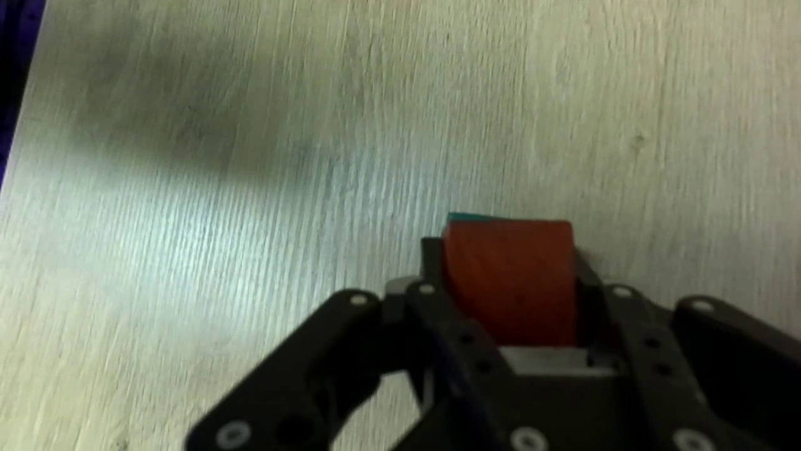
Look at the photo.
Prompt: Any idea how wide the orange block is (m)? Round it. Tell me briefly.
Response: 0.04 m, roughly.

